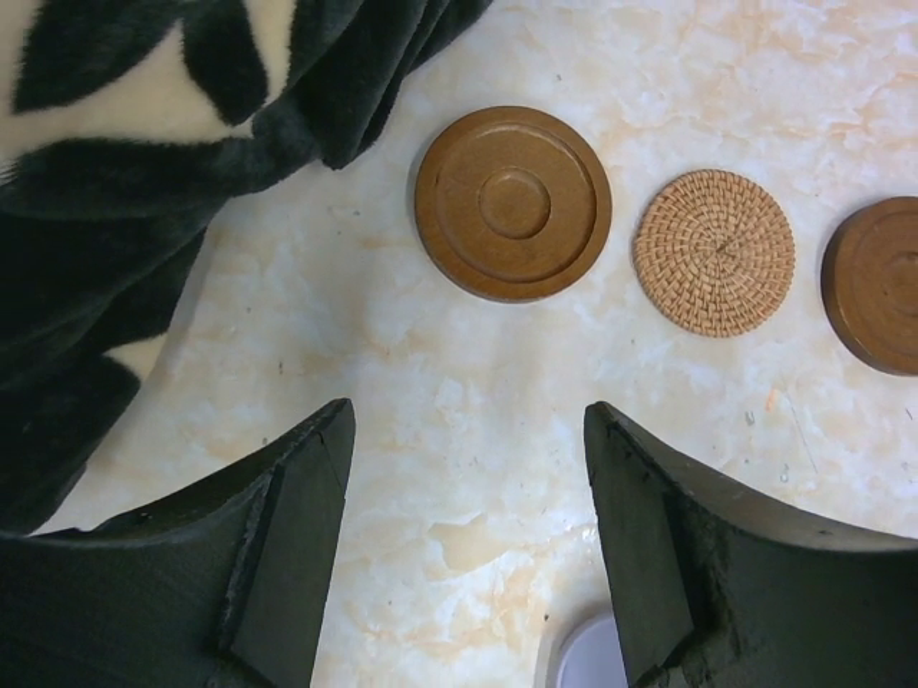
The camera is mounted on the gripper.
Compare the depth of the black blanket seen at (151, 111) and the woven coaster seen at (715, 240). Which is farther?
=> The woven coaster is more distant.
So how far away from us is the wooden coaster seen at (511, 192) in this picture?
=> The camera is 31.0 centimetres from the wooden coaster seen at (511, 192).
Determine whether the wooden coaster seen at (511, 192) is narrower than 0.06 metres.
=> No.
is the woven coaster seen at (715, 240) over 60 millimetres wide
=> Yes.
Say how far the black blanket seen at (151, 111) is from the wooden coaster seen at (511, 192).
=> Around 19.4 centimetres, point to point.
